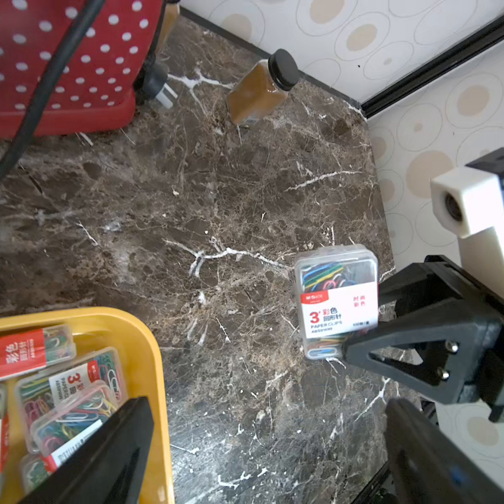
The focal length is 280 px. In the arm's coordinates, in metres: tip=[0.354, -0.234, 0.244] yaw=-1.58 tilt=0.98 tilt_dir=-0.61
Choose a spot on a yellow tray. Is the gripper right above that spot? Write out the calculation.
Yellow tray: pixel (140, 354)
Going straight down, the gripper lands at: (114, 367)
Gap right in the picture ~ 0.014 m
Gap up in the picture ~ 0.010 m
Picture right, in the arm's axes = (cos(yaw), sin(yaw)) = (cos(-1.58), sin(-1.58)) = (-0.009, -1.000)
Picture up, in the arm's axes = (-sin(yaw), cos(yaw)) = (1.000, -0.009)
Move = gap right * picture right + gap up * picture up = 0.014 * (-0.009, -1.000) + 0.010 * (1.000, -0.009) = (0.010, -0.014) m
Target = tip + move = (0.354, -0.234) + (0.010, -0.014) = (0.364, -0.248) m
Length of the move = sqrt(0.010**2 + (-0.014)**2) = 0.017 m
Lined up (within 0.02 m)? 0.017 < 0.02, so yes
